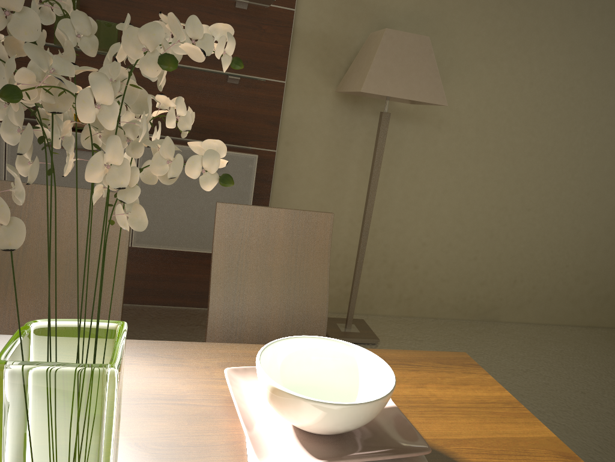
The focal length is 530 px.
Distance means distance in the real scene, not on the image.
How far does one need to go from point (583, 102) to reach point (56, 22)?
10.8ft

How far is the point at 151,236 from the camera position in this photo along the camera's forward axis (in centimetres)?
285

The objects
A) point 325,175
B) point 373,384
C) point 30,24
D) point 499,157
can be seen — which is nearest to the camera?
point 30,24

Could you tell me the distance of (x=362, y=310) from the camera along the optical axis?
3.67m

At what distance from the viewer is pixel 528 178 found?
3.70 meters

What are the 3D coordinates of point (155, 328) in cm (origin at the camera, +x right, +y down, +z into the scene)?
(-86, 55, 300)

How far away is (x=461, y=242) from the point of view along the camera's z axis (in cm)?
371

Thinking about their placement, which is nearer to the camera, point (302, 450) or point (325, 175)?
point (302, 450)

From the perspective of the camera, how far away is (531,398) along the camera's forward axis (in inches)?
112

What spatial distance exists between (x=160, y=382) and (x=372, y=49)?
2354mm

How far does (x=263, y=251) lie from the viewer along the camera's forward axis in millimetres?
1554

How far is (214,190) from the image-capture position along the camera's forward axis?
286cm

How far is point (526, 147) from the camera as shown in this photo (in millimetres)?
3642

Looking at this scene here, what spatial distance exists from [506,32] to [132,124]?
342cm

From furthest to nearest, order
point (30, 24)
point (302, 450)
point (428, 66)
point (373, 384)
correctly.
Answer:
point (428, 66), point (373, 384), point (302, 450), point (30, 24)

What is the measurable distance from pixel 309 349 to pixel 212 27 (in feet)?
2.05

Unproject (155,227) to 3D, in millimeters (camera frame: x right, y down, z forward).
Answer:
(-810, -18, 2844)

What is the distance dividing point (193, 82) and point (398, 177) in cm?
142

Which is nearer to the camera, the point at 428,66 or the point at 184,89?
the point at 428,66

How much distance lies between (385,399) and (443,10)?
3.04 meters

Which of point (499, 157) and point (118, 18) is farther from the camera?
point (499, 157)

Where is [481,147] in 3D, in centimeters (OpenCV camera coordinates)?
(117, -56, 357)

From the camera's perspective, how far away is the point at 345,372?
0.97 meters
